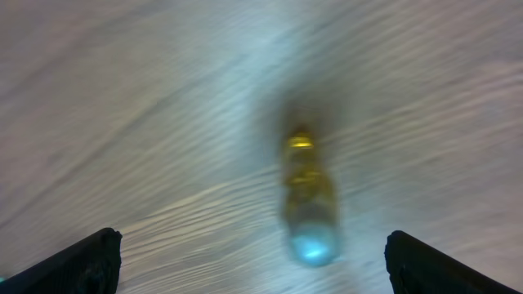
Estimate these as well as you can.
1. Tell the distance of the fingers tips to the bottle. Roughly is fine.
139 mm
